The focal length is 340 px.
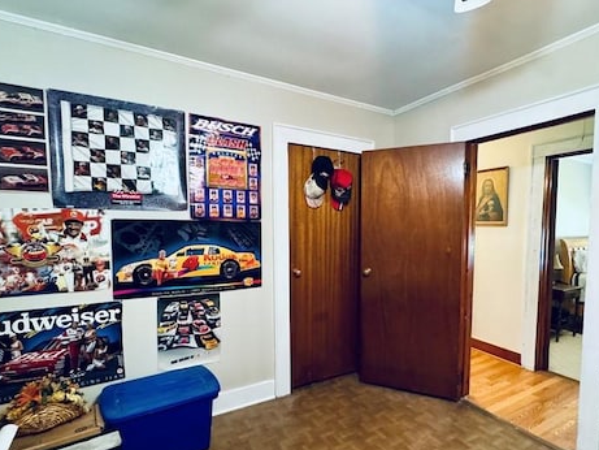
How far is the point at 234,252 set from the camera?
2.37 metres

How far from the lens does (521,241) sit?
289 centimetres

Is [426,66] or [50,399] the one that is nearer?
[50,399]

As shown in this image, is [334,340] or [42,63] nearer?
[42,63]

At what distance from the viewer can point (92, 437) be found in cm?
161

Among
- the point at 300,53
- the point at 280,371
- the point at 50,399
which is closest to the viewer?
the point at 50,399

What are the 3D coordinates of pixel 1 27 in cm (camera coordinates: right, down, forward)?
(-142, -94, 187)

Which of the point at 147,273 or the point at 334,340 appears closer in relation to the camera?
the point at 147,273

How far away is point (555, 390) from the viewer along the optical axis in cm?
236

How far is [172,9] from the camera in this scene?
175 centimetres

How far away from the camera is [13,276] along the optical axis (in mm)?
1844

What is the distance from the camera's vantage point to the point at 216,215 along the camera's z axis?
231 centimetres

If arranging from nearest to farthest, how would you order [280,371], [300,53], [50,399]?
[50,399], [300,53], [280,371]

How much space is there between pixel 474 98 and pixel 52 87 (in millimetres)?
2517

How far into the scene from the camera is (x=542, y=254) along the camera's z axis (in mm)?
2727

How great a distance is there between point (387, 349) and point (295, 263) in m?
1.01

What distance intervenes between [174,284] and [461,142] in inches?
85.1

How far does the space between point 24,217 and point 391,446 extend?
2349mm

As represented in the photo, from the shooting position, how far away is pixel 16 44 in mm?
1897

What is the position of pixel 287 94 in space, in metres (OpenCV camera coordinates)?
(-0.06, -0.95, 2.57)

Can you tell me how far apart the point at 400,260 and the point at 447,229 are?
0.42m

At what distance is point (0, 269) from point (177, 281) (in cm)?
81

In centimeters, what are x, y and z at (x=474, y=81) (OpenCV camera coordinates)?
(122, -98, 227)
